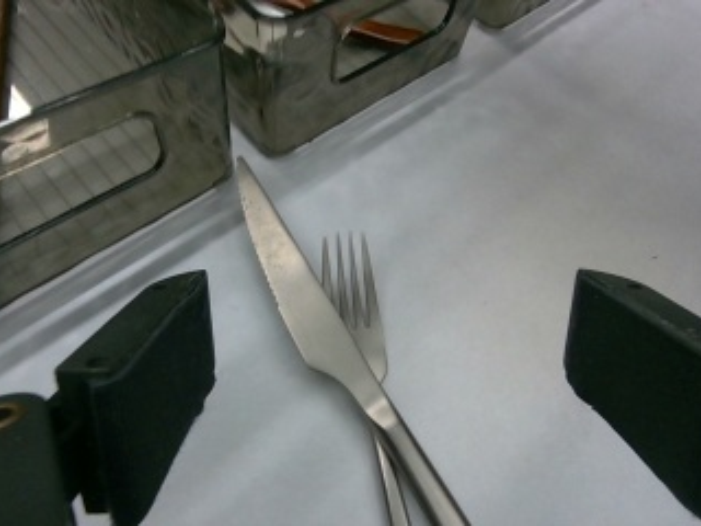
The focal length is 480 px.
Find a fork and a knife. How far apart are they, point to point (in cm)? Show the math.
Fork: pixel (360, 316), depth ~ 20.3 cm
Knife: pixel (316, 325), depth ~ 18.4 cm
Difference across the image ~ 1.7 cm
Depth difference = 20.3 - 18.4 = 1.9 cm
Total distance = sqrt(difference across the image**2 + depth difference**2) = sqrt(1.7**2 + 1.9**2) = 2.5 cm
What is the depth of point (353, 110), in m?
0.25
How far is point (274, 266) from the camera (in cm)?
19.0
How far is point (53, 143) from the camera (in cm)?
14.6
